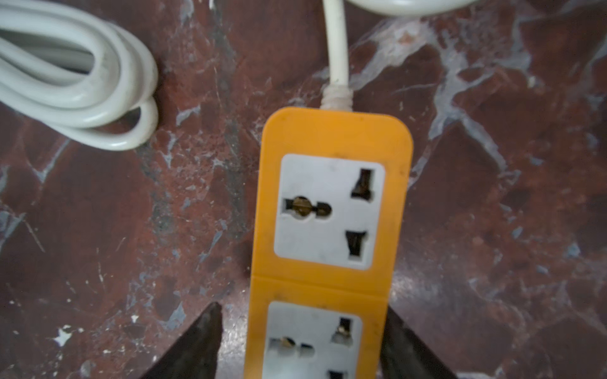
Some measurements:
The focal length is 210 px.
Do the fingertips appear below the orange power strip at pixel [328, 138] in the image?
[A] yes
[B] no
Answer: [A] yes
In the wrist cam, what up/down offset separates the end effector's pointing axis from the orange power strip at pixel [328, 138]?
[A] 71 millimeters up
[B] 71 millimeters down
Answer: [A] 71 millimeters up
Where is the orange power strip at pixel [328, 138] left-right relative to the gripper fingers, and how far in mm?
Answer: 10 millimeters right
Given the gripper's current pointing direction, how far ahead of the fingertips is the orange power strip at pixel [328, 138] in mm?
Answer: 7 millimeters
